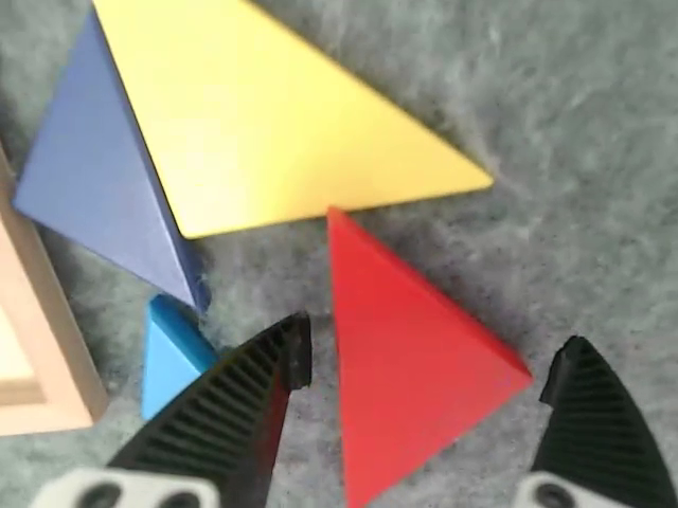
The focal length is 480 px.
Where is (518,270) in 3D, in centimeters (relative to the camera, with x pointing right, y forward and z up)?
(4.4, 12.4, -0.4)

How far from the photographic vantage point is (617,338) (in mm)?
130

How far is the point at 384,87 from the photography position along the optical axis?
0.357ft

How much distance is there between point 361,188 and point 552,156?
0.149ft

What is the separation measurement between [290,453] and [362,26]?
0.122 meters

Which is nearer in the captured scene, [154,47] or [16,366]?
[154,47]

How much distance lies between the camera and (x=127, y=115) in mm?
108

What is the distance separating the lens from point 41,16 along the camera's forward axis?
10.5 cm

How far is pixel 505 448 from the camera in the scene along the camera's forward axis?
0.145 meters

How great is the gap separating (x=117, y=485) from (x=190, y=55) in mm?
83

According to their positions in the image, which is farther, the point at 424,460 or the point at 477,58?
the point at 424,460

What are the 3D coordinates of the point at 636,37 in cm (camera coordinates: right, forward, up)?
(6.2, 10.3, 4.7)

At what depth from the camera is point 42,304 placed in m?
0.124

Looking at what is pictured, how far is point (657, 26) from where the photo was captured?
0.334ft

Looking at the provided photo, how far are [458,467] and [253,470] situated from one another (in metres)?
0.083

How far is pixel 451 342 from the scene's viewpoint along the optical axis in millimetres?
123

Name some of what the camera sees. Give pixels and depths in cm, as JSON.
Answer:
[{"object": "yellow triangle", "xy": [266, 118], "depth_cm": 10.6}, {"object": "dark blue triangle", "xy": [101, 180], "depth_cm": 11.3}, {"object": "red triangle", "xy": [403, 365], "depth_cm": 12.6}, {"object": "wooden tray", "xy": [37, 339], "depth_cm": 12.7}, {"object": "light blue triangle", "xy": [171, 355], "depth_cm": 12.8}]
